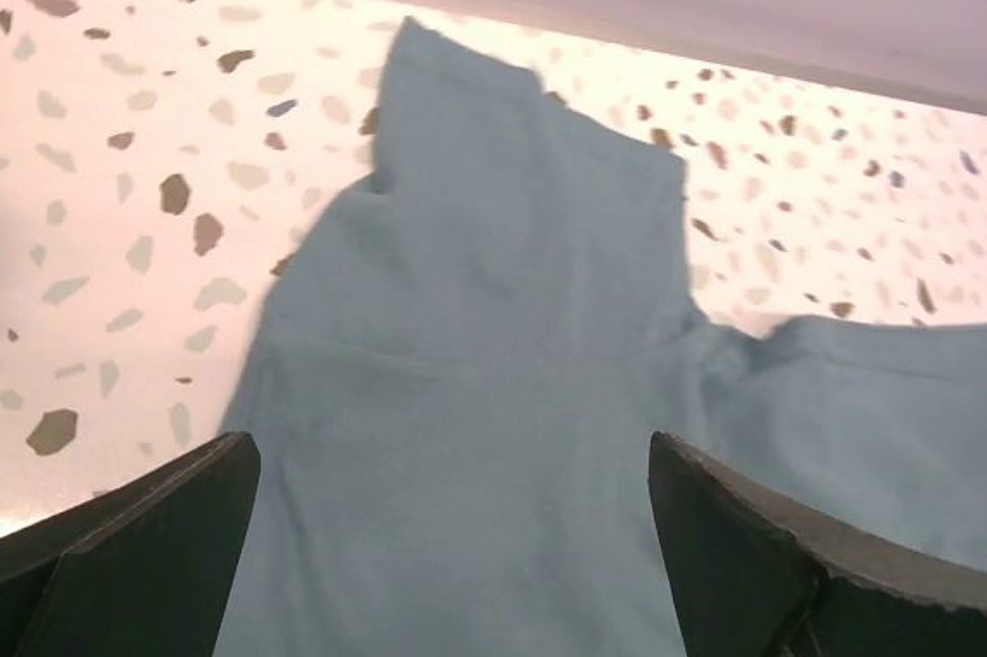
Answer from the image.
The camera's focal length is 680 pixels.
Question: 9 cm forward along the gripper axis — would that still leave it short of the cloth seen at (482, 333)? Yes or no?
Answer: Yes.

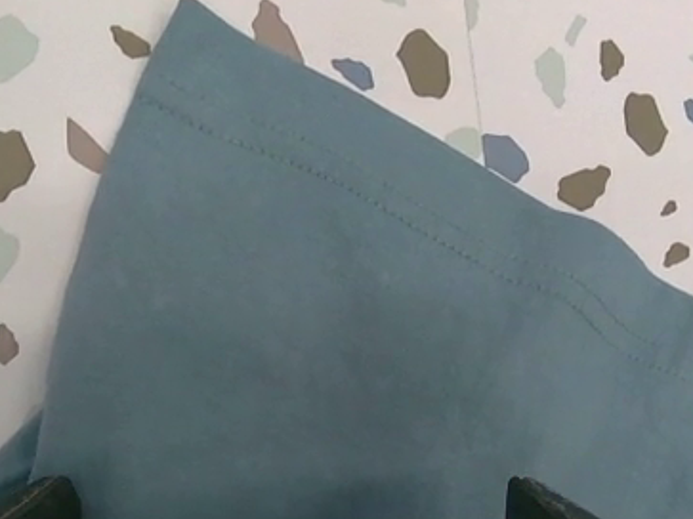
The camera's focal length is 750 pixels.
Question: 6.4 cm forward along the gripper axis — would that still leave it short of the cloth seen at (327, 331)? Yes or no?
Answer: No.

